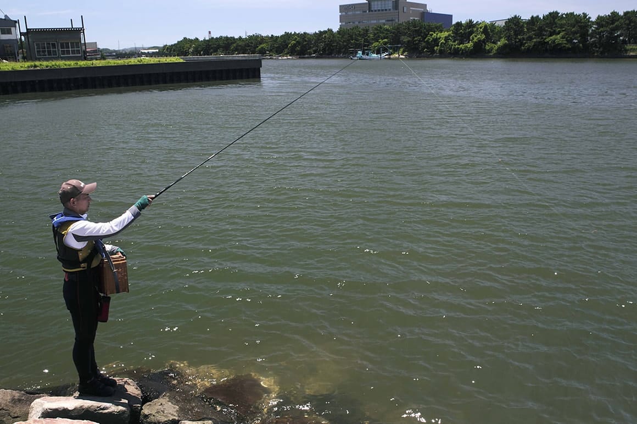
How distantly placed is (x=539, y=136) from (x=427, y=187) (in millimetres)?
9049

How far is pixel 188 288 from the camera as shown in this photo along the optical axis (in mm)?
8469

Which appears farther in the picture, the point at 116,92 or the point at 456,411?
the point at 116,92

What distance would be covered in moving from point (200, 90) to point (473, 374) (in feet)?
147

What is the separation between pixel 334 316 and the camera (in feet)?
25.1

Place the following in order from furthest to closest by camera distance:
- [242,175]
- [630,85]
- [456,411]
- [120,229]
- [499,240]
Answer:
[630,85]
[242,175]
[499,240]
[456,411]
[120,229]

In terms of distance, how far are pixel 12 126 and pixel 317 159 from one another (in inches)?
686

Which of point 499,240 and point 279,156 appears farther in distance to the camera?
point 279,156

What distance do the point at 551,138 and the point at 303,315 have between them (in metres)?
15.6

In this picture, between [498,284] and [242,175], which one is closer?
[498,284]

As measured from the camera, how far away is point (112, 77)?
4916 centimetres

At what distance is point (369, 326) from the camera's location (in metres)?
7.37

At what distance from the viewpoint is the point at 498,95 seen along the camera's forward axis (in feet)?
118

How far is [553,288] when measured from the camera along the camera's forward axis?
27.2 feet

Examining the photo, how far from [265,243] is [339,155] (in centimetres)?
802

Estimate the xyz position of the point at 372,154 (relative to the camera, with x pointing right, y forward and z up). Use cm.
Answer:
(180, 1756, 193)

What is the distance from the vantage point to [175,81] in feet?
178

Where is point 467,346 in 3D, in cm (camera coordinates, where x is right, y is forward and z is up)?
(195, 687, -176)

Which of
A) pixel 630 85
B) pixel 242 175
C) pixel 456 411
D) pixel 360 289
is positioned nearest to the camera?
pixel 456 411

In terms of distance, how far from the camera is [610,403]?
19.2 feet

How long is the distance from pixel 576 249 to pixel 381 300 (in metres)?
4.17

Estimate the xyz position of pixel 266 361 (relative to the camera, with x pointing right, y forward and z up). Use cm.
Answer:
(-66, 663, -189)

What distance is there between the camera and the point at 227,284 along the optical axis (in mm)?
8586
